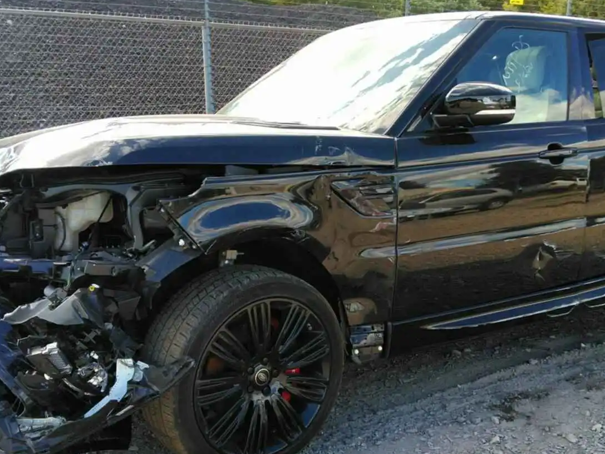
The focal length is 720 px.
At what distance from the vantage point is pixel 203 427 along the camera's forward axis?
2.80m

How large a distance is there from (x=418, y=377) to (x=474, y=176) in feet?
4.24

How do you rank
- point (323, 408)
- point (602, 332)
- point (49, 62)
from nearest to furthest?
1. point (323, 408)
2. point (602, 332)
3. point (49, 62)

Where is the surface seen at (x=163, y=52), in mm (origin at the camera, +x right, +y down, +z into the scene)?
(-3230, -4056, 17257)

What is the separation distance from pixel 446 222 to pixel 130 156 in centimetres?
148

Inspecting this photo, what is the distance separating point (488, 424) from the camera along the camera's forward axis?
11.5 ft

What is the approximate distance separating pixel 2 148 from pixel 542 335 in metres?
3.42

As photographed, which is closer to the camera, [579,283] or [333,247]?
[333,247]

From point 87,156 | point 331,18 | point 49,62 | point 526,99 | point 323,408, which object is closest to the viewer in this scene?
point 87,156

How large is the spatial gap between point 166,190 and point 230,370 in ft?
2.50

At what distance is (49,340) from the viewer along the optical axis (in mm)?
2570

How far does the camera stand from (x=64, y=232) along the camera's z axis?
9.31 feet

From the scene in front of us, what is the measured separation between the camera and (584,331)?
4.79 meters

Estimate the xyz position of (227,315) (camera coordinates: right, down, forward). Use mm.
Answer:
(-288, 344, 2782)

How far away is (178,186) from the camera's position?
2.81 m

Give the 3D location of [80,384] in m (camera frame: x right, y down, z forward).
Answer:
(-0.78, 0.56, 2.56)

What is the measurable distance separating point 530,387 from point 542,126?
1432 millimetres

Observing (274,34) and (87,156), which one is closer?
(87,156)

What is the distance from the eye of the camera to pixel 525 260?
3662 mm

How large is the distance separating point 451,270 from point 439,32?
1209mm

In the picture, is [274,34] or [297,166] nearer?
[297,166]

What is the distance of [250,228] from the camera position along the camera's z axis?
283cm

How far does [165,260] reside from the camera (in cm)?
271
